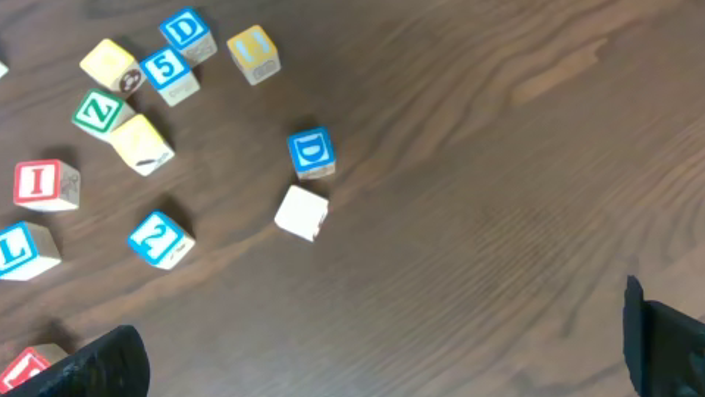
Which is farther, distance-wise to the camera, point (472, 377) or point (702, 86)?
point (702, 86)

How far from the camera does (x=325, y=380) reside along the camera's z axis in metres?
0.362

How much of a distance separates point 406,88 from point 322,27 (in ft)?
0.318

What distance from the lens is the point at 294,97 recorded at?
41.7 cm

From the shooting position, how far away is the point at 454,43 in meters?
0.434

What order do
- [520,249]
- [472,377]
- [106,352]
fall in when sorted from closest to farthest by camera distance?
[106,352] → [472,377] → [520,249]

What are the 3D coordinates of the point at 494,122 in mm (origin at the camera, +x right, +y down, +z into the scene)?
(126, -67, 415)

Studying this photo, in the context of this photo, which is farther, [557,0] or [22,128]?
[557,0]

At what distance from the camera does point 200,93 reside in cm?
41.6

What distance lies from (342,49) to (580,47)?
22.5 centimetres

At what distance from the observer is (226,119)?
1.346ft

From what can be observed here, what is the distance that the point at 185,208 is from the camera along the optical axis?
1.285ft

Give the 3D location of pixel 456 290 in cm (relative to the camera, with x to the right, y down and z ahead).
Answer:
(8.3, 7.3, 37.9)

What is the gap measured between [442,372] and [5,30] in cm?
47.3

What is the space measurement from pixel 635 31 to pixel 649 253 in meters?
0.216

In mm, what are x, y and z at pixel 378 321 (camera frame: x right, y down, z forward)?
(21, 95, 372)

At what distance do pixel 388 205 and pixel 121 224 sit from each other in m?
0.214

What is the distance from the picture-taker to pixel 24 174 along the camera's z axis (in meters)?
0.361

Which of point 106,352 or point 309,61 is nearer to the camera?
point 106,352

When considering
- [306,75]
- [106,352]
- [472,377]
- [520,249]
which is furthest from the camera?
[306,75]

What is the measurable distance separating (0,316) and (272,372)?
208mm

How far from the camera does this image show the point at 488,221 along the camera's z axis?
39.3cm

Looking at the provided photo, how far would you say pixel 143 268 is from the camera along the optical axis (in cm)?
38.0
